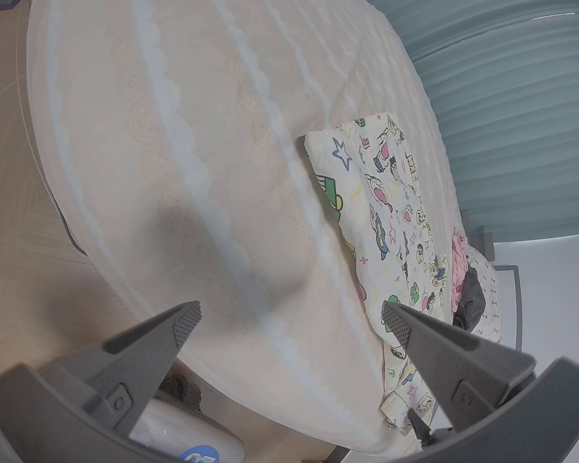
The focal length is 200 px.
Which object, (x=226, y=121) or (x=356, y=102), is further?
(x=356, y=102)

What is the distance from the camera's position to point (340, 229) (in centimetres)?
19.0

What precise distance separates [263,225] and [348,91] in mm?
234

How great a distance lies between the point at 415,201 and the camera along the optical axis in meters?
0.35

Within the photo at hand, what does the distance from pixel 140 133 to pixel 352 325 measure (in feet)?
0.81

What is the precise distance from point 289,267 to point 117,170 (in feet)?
0.43

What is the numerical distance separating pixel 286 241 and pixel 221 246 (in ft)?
0.17

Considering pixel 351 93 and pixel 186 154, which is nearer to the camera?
pixel 186 154

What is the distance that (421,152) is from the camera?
0.45 metres

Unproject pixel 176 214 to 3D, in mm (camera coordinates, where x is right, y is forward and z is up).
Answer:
(-65, 103, 9)

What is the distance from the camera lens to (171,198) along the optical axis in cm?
10.1

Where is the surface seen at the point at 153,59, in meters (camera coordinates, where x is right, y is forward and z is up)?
(-0.093, 0.083, 0.112)

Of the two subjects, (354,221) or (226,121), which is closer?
(226,121)

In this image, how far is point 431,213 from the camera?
467 mm

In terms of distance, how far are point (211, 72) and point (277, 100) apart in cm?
6.0

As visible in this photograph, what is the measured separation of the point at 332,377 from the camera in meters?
0.18

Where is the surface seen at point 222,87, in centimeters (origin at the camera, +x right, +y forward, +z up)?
(-5.0, 11.5, 10.3)

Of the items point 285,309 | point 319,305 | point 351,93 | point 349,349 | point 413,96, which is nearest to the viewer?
point 285,309

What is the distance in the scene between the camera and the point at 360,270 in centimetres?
18.5

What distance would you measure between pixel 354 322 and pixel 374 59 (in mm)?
527

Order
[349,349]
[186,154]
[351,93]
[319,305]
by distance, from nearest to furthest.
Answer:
[186,154]
[319,305]
[349,349]
[351,93]

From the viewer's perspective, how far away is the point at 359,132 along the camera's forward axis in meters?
0.22

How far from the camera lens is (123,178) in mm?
85
